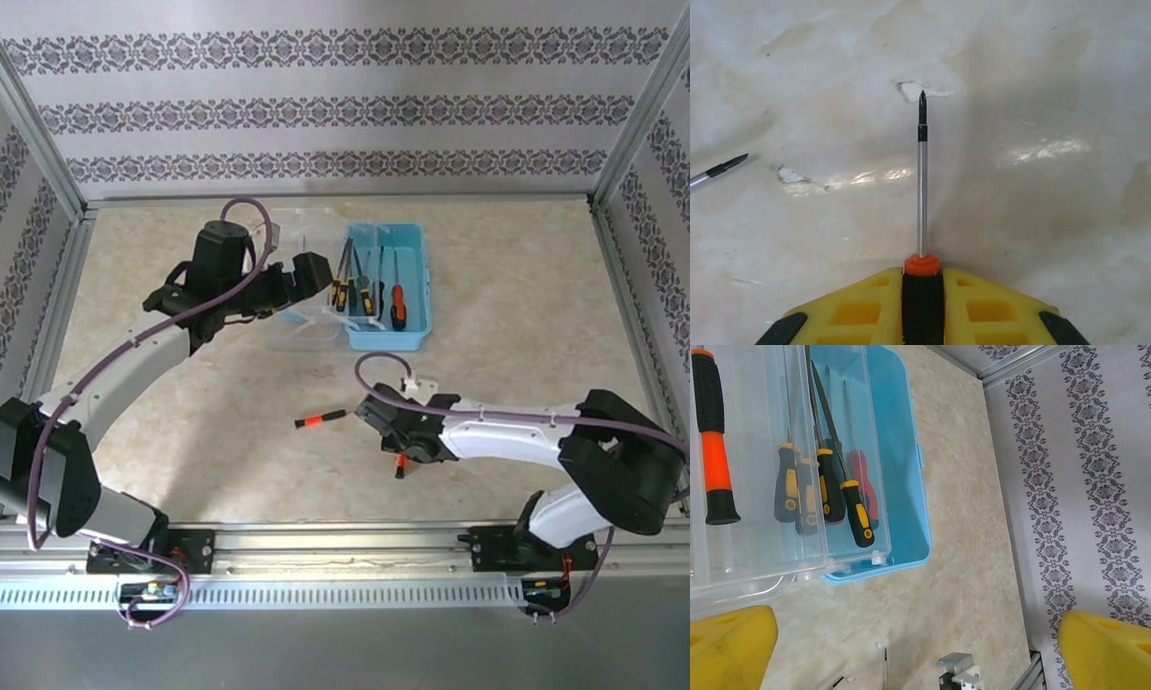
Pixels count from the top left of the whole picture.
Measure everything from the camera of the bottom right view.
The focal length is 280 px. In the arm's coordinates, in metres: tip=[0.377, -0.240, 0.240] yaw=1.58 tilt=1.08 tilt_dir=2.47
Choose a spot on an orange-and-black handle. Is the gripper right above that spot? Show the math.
Orange-and-black handle: at (711, 453)
Where the gripper would land: (713, 611)
Offset right in the image ≈ -0.047 m
Offset up in the image ≈ 0.080 m
Image right, in the arm's axes = (cos(yaw), sin(yaw)) = (cos(1.58), sin(1.58)) = (-0.009, 1.000)
Image up, in the arm's axes = (-sin(yaw), cos(yaw)) = (-1.000, -0.009)
Move = offset right * image right + offset up * image up = -0.047 * (-0.009, 1.000) + 0.080 * (-1.000, -0.009) = (-0.080, -0.048) m
New position = tip + move = (0.377, -0.240) + (-0.080, -0.048) = (0.297, -0.288) m
Length of the move = sqrt((-0.080)^2 + (-0.048)^2) = 0.093 m
Lined up (within 0.02 m)? 0.093 >= 0.02, so no
